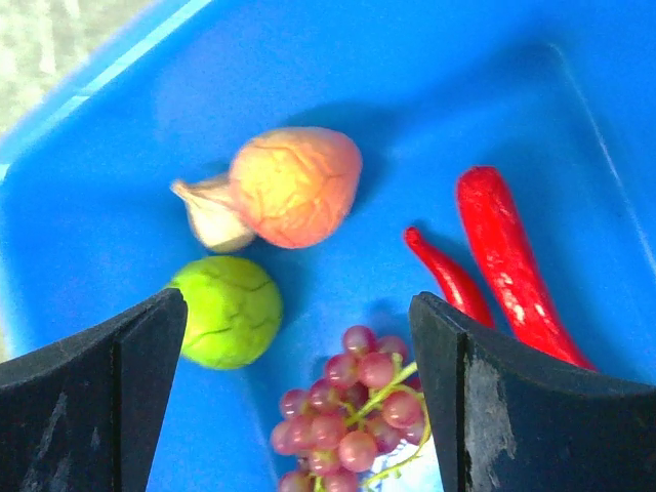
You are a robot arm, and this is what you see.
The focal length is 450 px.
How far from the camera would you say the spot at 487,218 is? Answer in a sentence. Along the camera's viewing axis, the spot at 487,218 is 20.4 cm out.
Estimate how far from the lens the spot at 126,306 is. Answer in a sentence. Measured from the camera, the spot at 126,306 is 24.7 cm away.
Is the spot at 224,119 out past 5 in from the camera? yes
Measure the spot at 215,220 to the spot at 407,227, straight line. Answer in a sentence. The real-world distance between the spot at 215,220 and the spot at 407,227 is approximately 10.9 cm.
